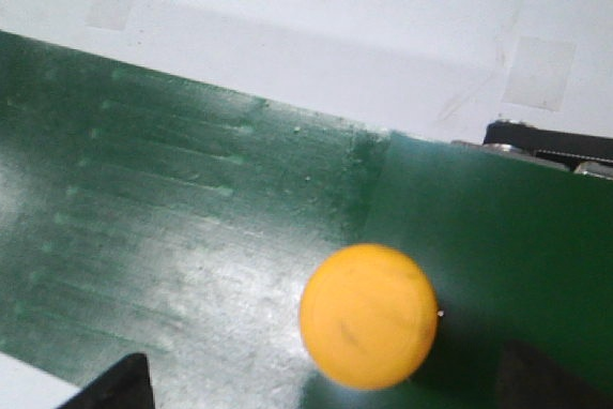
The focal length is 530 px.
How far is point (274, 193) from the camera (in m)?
0.233
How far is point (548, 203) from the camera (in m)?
0.211
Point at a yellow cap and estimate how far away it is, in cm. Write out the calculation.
Location: (368, 316)
Edge pixels: (345, 386), (391, 249)
Apparent span = √((391 - 345)² + (386 - 249)²) = 145 px
Actual span ≈ 4.2 cm
Distance from the camera = focal length · actual span / apparent span = 530 · 4.2 / 145 = 15.4 cm
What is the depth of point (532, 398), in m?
0.100
